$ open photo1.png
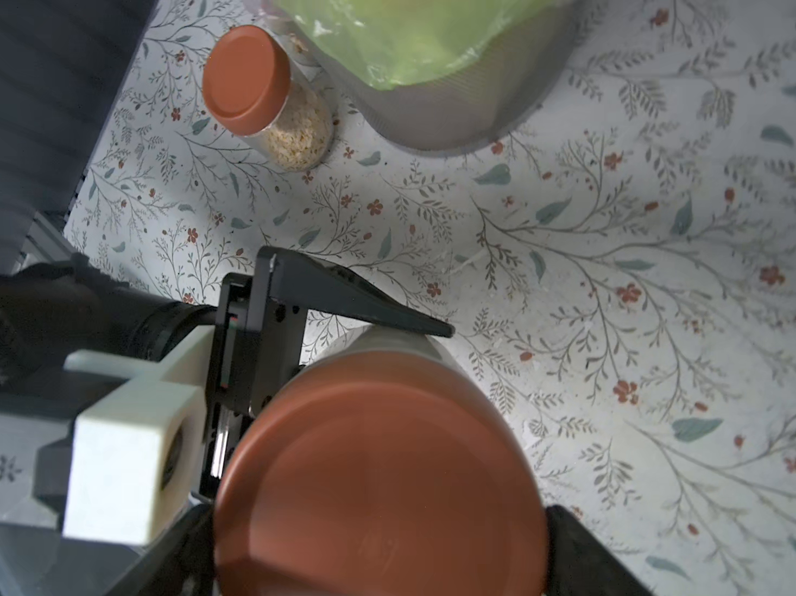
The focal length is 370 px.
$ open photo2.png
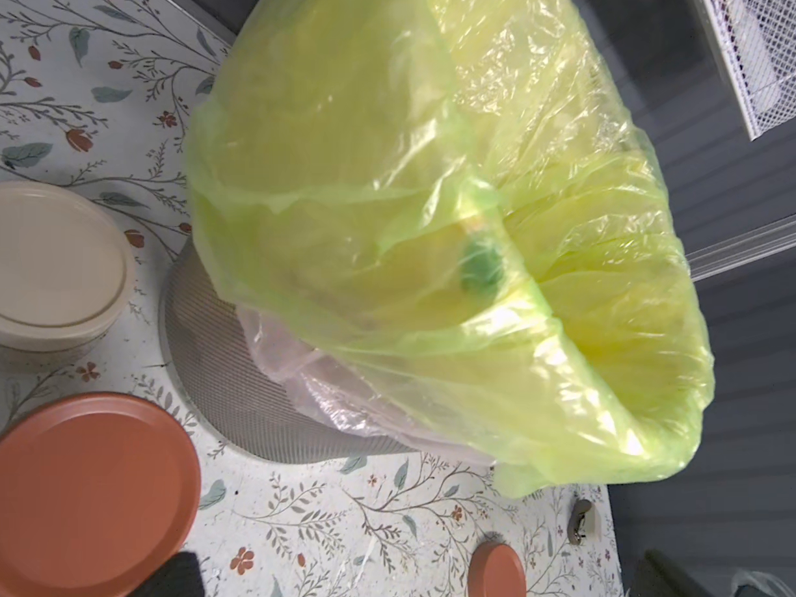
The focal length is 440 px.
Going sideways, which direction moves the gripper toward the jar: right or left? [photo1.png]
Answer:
Left
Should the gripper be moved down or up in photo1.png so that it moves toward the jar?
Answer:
Up
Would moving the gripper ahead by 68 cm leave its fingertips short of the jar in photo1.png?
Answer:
No
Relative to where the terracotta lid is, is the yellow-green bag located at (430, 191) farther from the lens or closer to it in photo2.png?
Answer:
Closer
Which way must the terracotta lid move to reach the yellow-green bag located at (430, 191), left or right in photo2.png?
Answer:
Right
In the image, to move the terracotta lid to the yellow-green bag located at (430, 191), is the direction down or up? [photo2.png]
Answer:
Up
